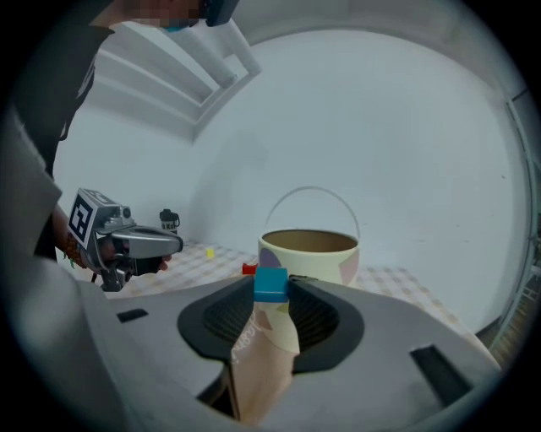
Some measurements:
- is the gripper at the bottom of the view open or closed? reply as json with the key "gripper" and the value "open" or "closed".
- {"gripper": "closed"}
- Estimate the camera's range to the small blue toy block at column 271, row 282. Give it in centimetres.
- 10.8 centimetres
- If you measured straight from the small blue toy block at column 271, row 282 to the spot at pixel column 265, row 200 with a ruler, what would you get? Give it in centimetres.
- 48.6 centimetres
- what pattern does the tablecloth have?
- a checkered pattern
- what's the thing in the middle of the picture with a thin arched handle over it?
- it's a cream-colored bucket or basket.
